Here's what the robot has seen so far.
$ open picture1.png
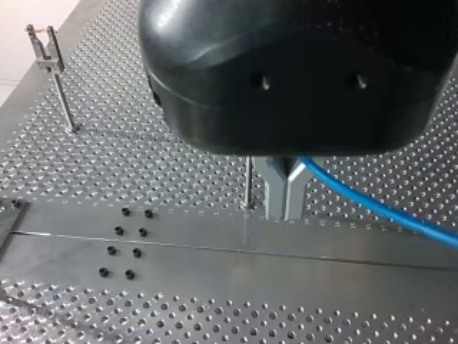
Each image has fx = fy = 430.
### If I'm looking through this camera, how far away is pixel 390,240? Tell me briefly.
54.1 centimetres.

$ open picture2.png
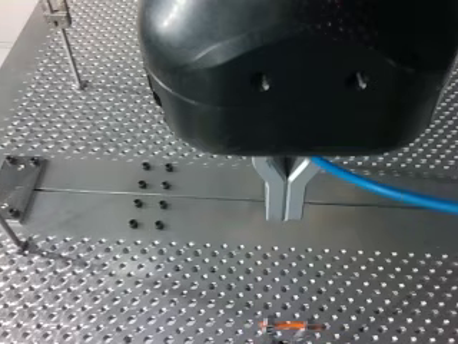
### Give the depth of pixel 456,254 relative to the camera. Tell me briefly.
Its depth is about 50.3 centimetres.

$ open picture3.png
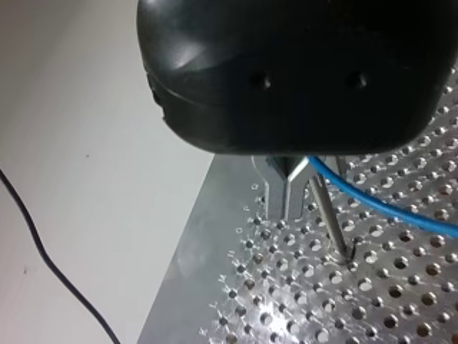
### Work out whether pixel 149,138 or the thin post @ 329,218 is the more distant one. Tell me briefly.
Pixel 149,138, it's more distant.

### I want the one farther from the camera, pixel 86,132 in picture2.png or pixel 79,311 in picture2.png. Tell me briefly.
Pixel 86,132 in picture2.png is farther.

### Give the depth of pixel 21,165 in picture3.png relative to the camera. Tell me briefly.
Depth: 160.0 centimetres.

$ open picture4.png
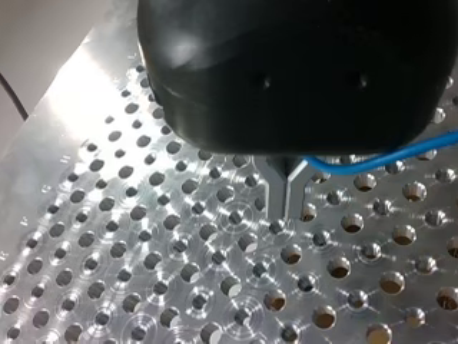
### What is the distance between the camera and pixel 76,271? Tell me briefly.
It's about 21.3 centimetres away.

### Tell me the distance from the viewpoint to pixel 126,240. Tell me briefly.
The camera is 21.3 centimetres from pixel 126,240.

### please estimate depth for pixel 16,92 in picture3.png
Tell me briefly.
It's about 184.8 centimetres away.

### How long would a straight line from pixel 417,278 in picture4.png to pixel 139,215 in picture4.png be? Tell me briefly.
They're about 13.0 centimetres apart.

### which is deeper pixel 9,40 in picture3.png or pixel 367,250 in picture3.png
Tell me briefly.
I'd go with pixel 9,40 in picture3.png.

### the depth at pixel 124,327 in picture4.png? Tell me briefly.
19.1 centimetres, roughly.

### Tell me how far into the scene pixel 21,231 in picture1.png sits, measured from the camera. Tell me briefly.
Somewhere near 55.5 centimetres.

